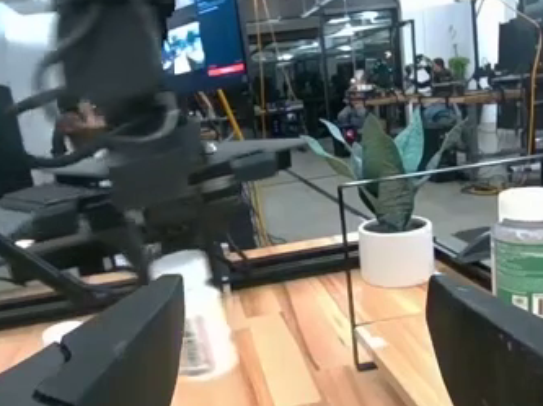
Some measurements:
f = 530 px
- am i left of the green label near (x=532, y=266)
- yep
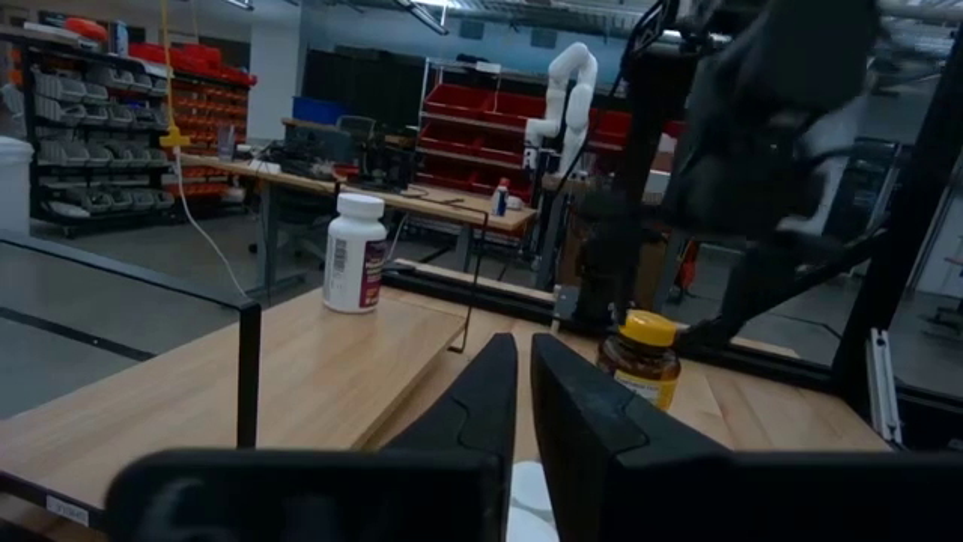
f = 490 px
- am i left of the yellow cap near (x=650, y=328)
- yep
